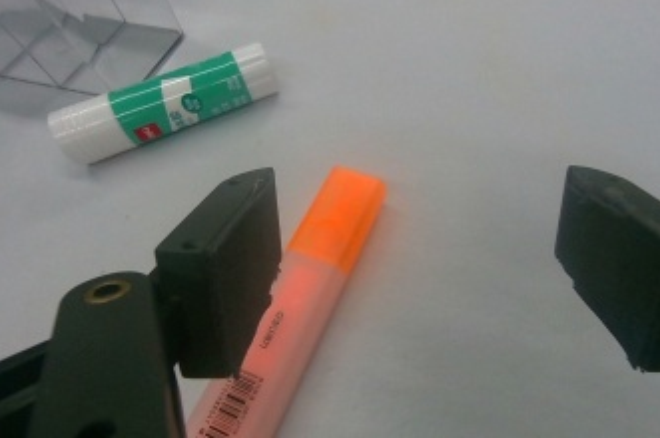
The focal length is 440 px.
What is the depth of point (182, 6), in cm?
26.7
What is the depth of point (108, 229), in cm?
18.0
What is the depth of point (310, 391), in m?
0.142
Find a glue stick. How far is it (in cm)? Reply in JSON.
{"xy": [160, 102], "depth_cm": 18.9}
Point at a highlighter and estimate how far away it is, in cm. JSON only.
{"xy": [306, 289], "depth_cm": 14.4}
